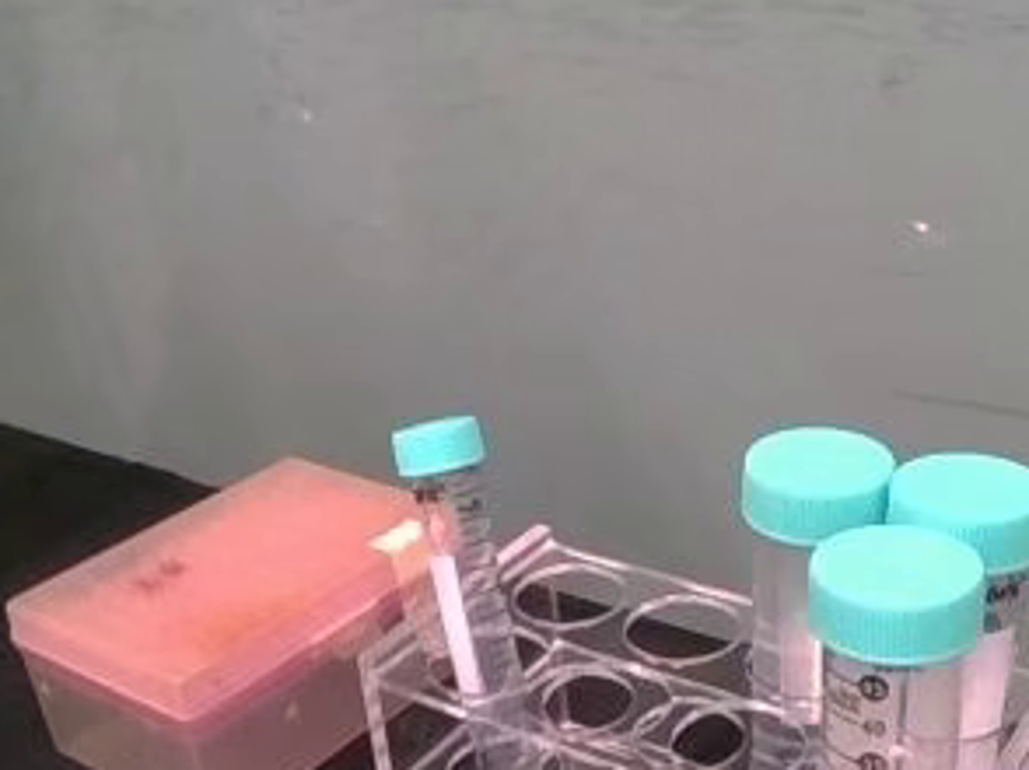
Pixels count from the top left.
the pink box_width (cm)	12
